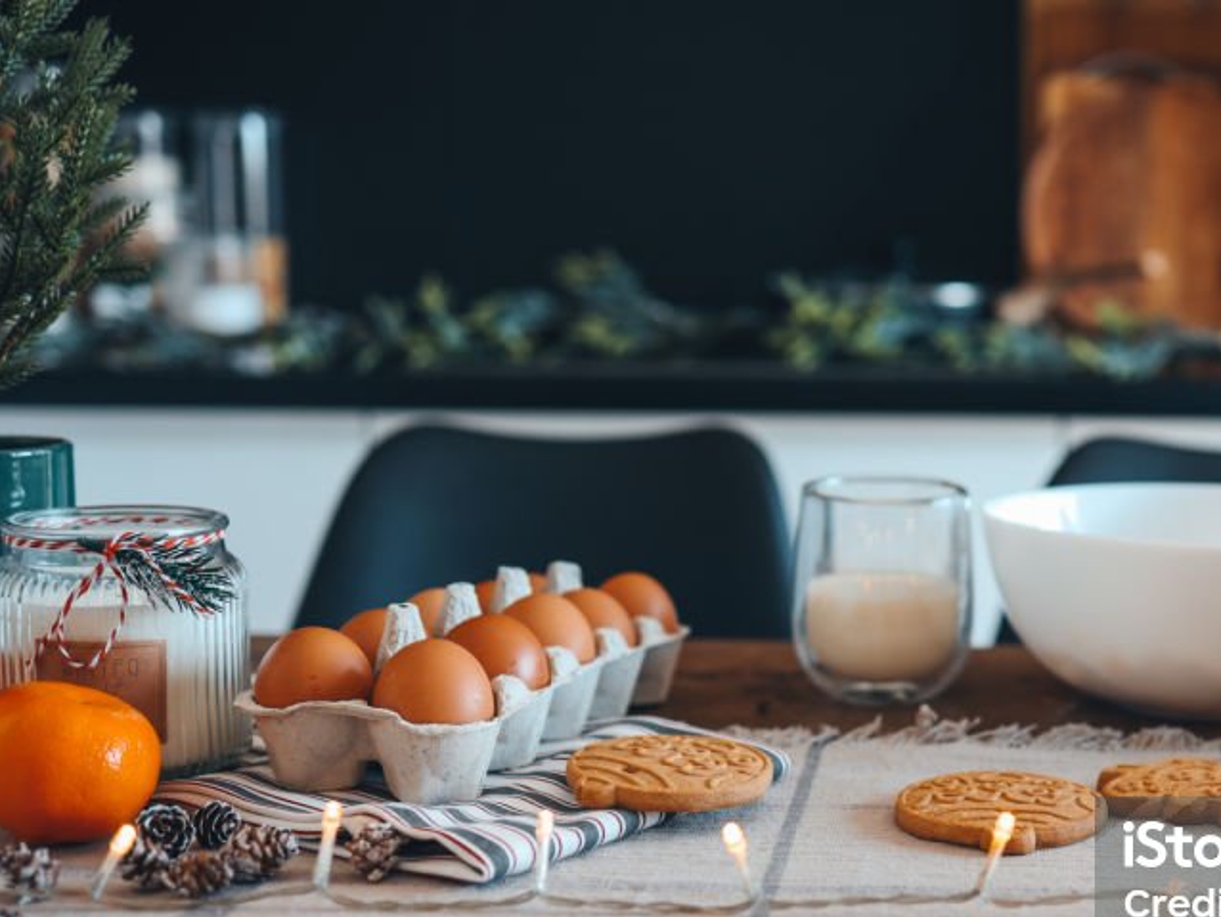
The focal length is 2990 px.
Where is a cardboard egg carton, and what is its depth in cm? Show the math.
Position in the image: (475, 743)
Opposite edges: (270, 759), (682, 642)
Apparent span = sqrt((682 - 270)**2 + (759 - 642)**2) = 428 px
True span ~ 21.9 cm
Depth = focal length * true span / apparent span = 2990 * 21.9 / 428 = 153.0 cm
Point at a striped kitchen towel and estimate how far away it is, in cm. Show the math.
Position in the image: (456, 827)
Opposite edges: (161, 799), (785, 768)
Apparent span = sqrt((785 - 161)**2 + (799 - 768)**2) = 625 px
True span ~ 30.6 cm
Depth = focal length * true span / apparent span = 2990 * 30.6 / 625 = 146.4 cm
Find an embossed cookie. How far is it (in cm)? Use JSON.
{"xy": [1212, 795], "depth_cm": 153.4}
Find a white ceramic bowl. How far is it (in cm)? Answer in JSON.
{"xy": [1204, 592], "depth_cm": 170.3}
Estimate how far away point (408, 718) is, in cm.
149.9
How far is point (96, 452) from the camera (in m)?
3.062
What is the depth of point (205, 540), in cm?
155.2
